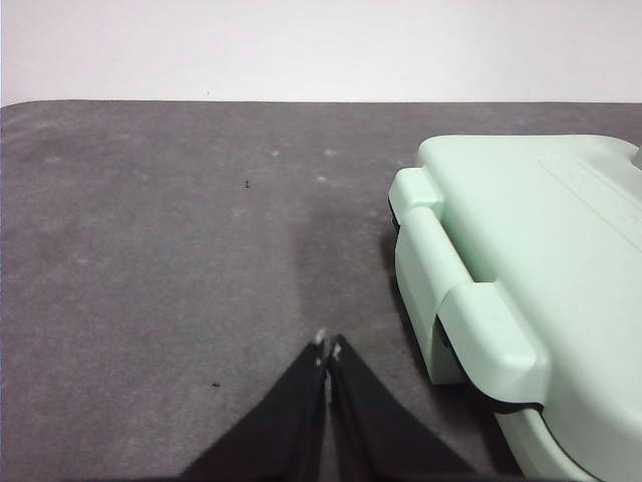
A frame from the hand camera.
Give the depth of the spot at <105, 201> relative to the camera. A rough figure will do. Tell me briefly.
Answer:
The z-distance from the camera to the spot at <105, 201> is 41 cm.
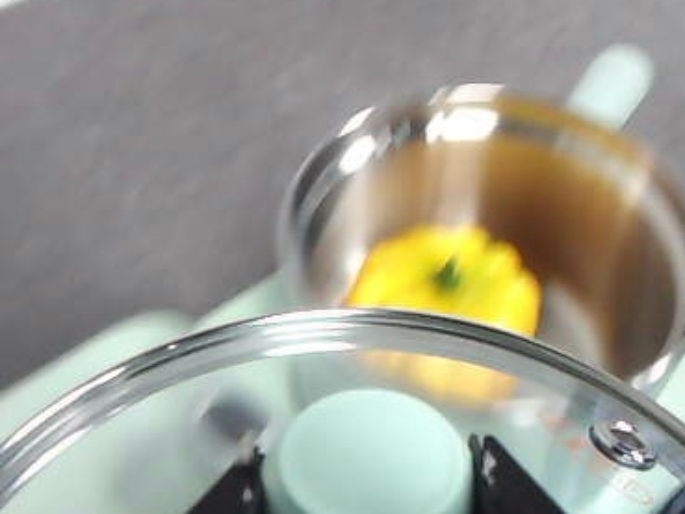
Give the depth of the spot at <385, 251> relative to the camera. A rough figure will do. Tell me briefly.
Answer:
The z-distance from the camera to the spot at <385, 251> is 36 cm.
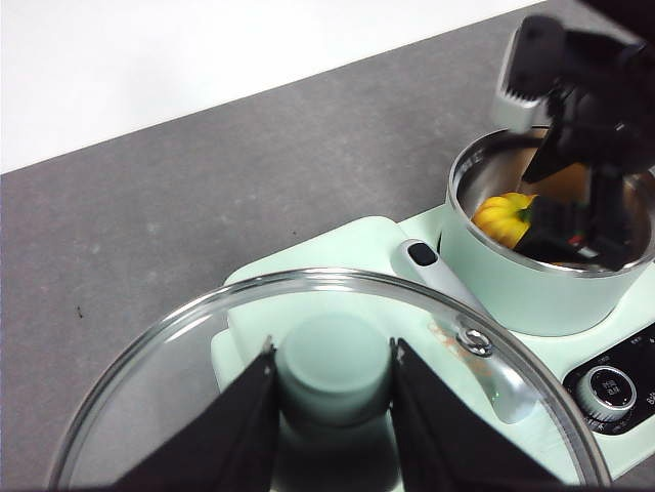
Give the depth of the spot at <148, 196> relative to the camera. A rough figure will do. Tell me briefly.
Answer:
The z-distance from the camera to the spot at <148, 196> is 57 cm.
